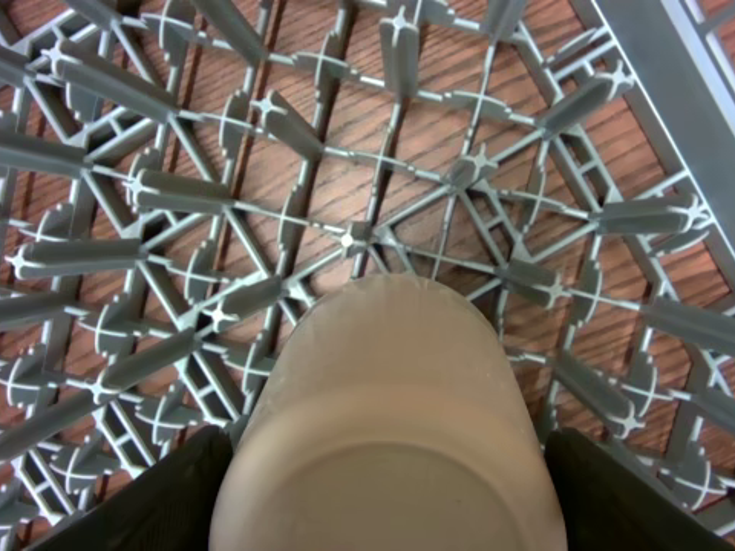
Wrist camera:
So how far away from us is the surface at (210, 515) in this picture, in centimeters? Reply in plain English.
The z-distance from the camera to the surface at (210, 515) is 8.8 cm.
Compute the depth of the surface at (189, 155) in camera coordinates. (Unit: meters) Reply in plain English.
The surface at (189, 155) lies at roughly 0.250 m from the camera.
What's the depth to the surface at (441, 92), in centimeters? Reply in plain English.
The surface at (441, 92) sits 23.9 cm from the camera.
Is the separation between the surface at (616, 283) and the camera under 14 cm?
Nope
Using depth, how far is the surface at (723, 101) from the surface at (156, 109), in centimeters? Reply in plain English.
The distance separating the surface at (723, 101) and the surface at (156, 109) is roughly 24.2 cm.
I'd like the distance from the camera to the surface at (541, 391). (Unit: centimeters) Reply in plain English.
The depth of the surface at (541, 391) is 24.5 cm.
